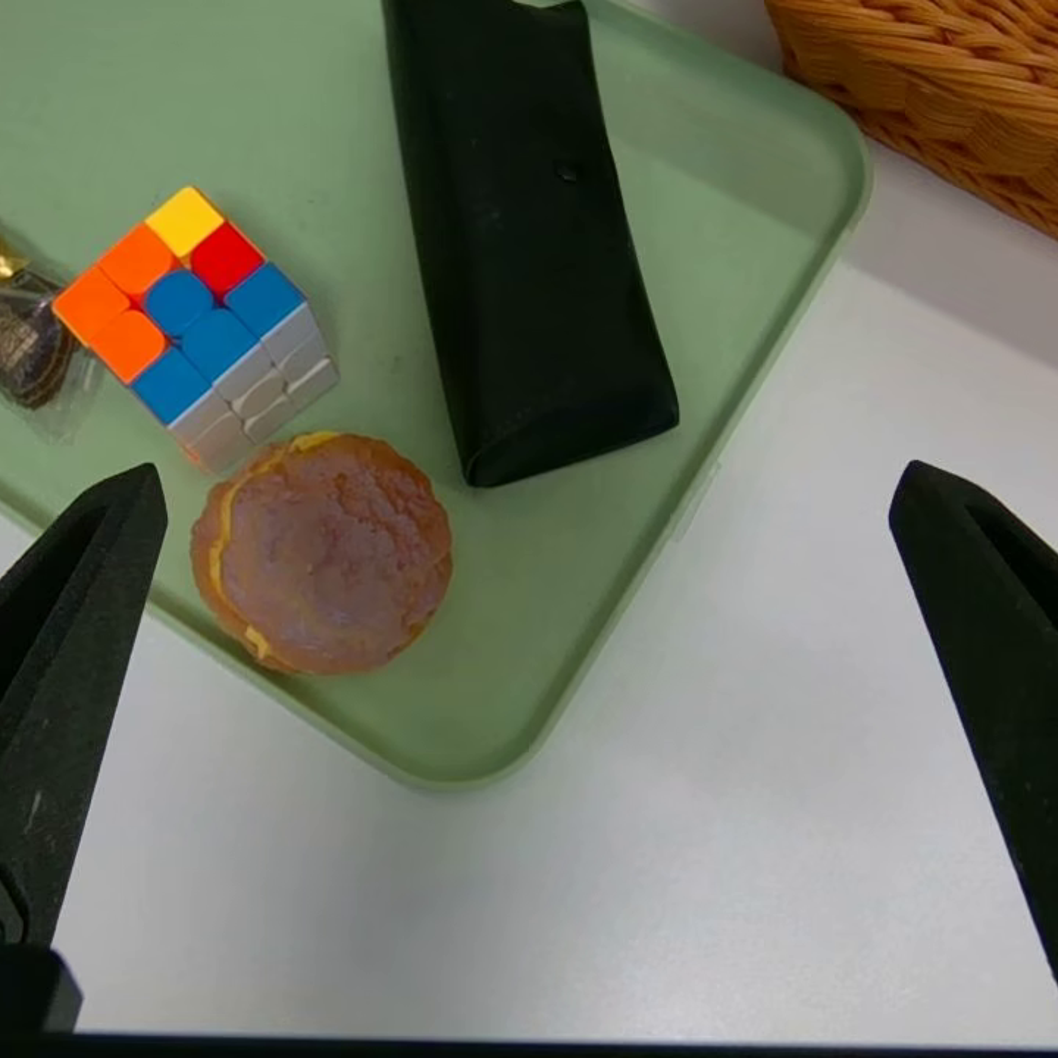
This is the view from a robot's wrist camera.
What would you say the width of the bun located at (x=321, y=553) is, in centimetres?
roughly 7.3 cm
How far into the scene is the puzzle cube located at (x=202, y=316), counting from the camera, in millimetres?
roughly 277 mm
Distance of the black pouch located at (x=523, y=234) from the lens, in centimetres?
roughly 29.4 cm
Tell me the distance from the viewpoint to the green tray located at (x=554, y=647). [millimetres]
roughly 305 mm
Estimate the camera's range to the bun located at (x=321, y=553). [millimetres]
roughly 256 mm
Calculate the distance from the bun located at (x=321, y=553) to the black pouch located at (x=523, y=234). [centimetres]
roughly 11.9 cm
